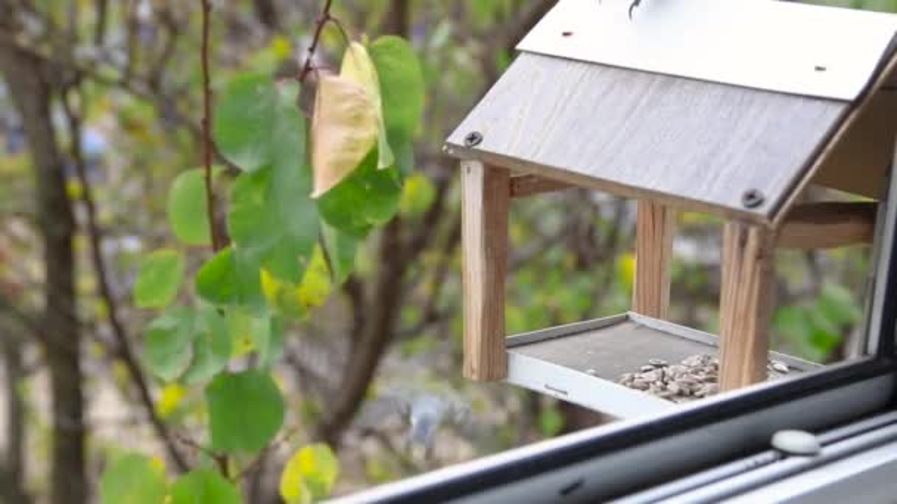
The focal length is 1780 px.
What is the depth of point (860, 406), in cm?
106.0
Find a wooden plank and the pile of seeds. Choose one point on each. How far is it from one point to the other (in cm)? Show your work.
Wooden plank: at (648, 133), depth ≈ 97.4 cm
Pile of seeds: at (686, 378), depth ≈ 105.3 cm
Gap across the image ≈ 14.3 cm
Depth gap = 105.3 - 97.4 = 7.9 cm
Total distance = √(gap across the image² + depth gap²) = √(14.3² + 7.9²) = 16.3 cm
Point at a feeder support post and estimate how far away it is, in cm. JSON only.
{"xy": [486, 267], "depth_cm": 107.1}
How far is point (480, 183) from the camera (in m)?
1.050
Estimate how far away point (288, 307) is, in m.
1.166
